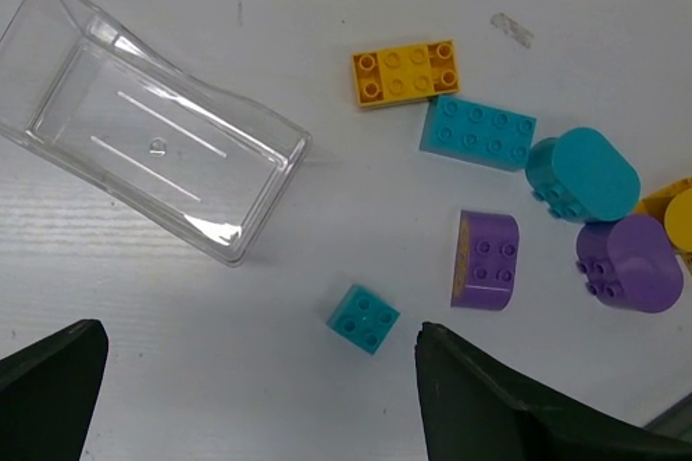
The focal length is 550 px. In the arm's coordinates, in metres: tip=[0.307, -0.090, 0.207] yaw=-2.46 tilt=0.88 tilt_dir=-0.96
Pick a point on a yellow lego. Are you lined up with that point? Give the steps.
Yellow lego: at (407, 74)
Where the gripper would land if lowered straight down: (235, 298)
Error right in the image: about 0.101 m
Error up in the image: about 0.136 m
Image right, in the arm's axes = (cos(yaw), sin(yaw)) = (cos(-2.46), sin(-2.46)) = (-0.777, -0.630)
Image up, in the arm's axes = (-sin(yaw), cos(yaw)) = (0.630, -0.777)
Move = error right * image right + error up * image up = 0.101 * (-0.777, -0.630) + 0.136 * (0.630, -0.777) = (0.007, -0.169) m
New position = tip + move = (0.307, -0.090) + (0.007, -0.169) = (0.314, -0.259) m
Distance to move = sqrt(0.007^2 + (-0.169)^2) = 0.169 m
Lined up (within 0.02 m)? 0.169 >= 0.02, so no
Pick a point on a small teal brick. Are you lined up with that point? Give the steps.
Small teal brick: at (361, 317)
Where the gripper would land if lowered straight down: (235, 298)
Error right in the image: about 0.076 m
Error up in the image: about -0.010 m
Image right, in the arm's axes = (cos(yaw), sin(yaw)) = (cos(-2.46), sin(-2.46)) = (-0.777, -0.630)
Image up, in the arm's axes = (-sin(yaw), cos(yaw)) = (0.630, -0.777)
Move = error right * image right + error up * image up = 0.076 * (-0.777, -0.630) + (-0.010) * (0.630, -0.777) = (-0.065, -0.040) m
New position = tip + move = (0.307, -0.090) + (-0.065, -0.040) = (0.242, -0.130) m
Distance to move = sqrt((-0.065)^2 + (-0.040)^2) = 0.076 m
Lined up (within 0.02 m)? 0.076 >= 0.02, so no
